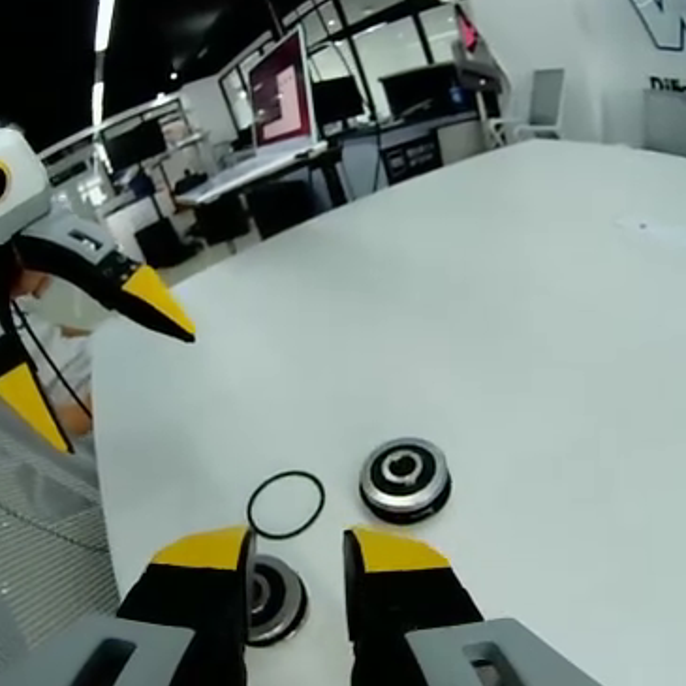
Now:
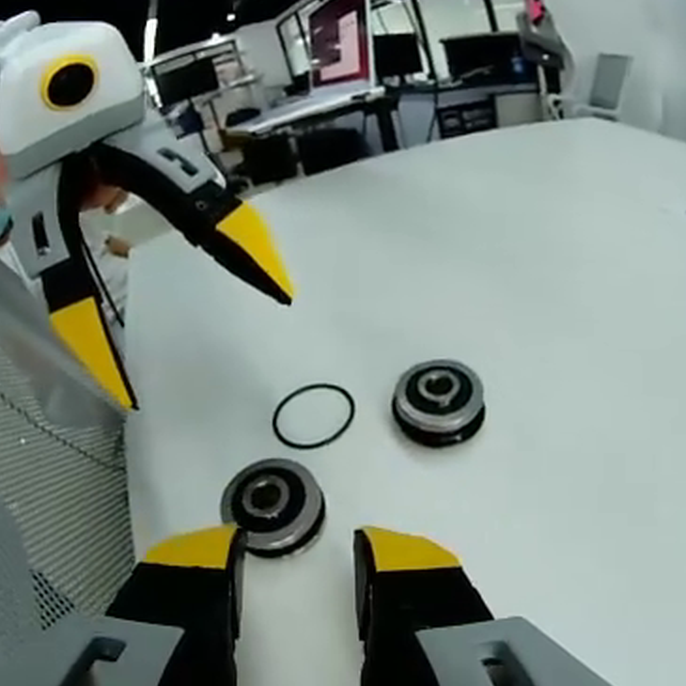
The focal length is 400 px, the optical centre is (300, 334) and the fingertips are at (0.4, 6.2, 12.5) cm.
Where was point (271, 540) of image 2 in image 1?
[260, 632]
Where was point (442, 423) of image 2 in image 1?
[411, 502]
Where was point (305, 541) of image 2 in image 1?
[292, 627]
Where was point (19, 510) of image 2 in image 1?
[15, 601]
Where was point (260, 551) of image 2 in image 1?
[252, 642]
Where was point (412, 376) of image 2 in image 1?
[376, 459]
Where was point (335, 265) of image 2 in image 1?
[291, 339]
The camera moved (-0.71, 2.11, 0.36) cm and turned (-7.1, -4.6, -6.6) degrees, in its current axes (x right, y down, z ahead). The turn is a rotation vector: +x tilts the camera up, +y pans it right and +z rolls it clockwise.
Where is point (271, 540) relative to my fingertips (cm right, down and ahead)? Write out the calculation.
Match in image 1: (260, 632)
Lens distortion: too large to triangulate
Depth ≈ 13.5 cm
Right of the camera ≈ -1.1 cm
Down from the camera ≈ 7.7 cm
From the fingertips = (right, down, depth) − fingertips = (-1.1, 7.7, 13.5) − (0.4, 6.2, 12.5) = (-1.5, 1.5, 1.0) cm
Would the fingertips close on that exact spot? maybe
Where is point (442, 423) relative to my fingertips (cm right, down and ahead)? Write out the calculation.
Match in image 1: (411, 502)
Lens distortion: too large to triangulate
Depth ≈ 15.7 cm
Right of the camera ≈ 5.9 cm
Down from the camera ≈ 3.7 cm
From the fingertips = (right, down, depth) − fingertips = (5.9, 3.7, 15.7) − (0.4, 6.2, 12.5) = (5.5, -2.5, 3.2) cm
Would the fingertips close on that exact spot? no
